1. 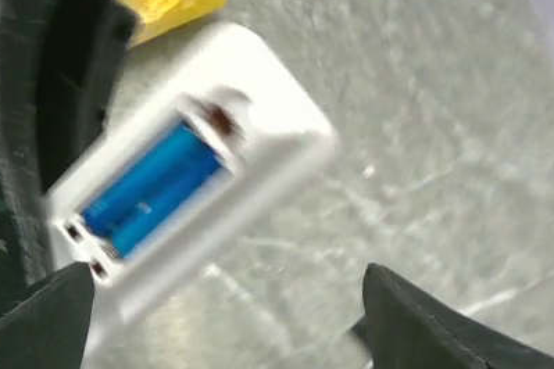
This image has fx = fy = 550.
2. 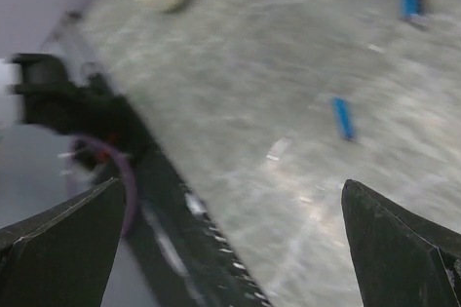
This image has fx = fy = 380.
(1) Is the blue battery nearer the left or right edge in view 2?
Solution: Right.
